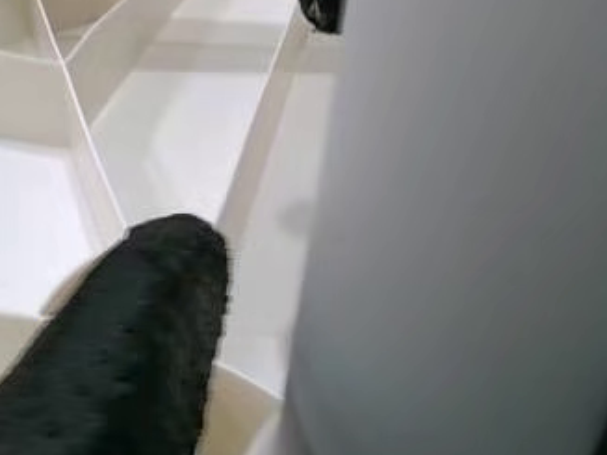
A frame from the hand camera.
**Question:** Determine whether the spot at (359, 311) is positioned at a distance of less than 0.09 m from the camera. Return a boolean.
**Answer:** True

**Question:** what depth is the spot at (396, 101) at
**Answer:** 0.060 m

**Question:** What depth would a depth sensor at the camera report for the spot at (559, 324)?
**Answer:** 0.063 m

